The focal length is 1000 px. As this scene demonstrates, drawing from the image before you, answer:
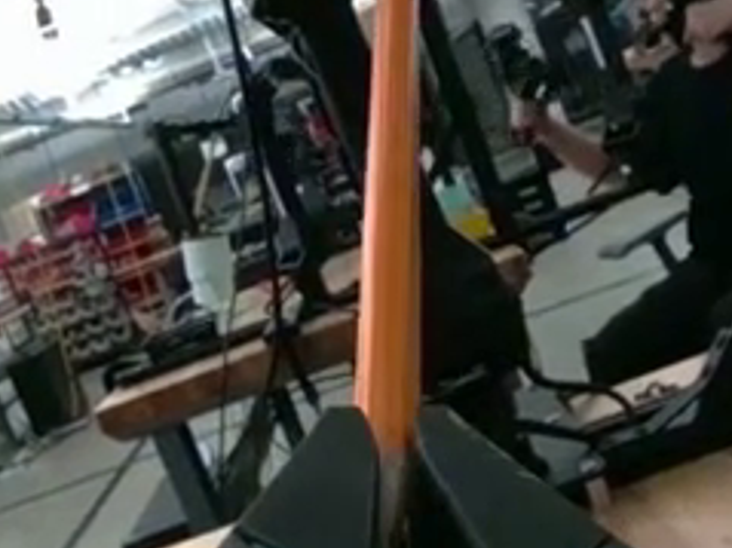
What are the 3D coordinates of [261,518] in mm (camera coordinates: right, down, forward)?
(-8, 19, 77)

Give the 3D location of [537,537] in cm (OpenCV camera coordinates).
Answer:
(1.3, 2.0, 7.4)

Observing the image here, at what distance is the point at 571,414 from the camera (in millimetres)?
648

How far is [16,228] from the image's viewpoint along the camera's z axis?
4.75m

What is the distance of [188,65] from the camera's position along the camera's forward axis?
4.83 m

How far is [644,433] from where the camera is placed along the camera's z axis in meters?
0.61

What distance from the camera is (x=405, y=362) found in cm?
11.2

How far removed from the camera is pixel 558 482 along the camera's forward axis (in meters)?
0.60

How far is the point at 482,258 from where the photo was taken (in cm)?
64.0

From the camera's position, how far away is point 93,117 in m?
4.79

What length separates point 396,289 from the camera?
119 mm

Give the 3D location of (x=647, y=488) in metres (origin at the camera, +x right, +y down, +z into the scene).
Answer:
(0.167, 0.127, 0.594)
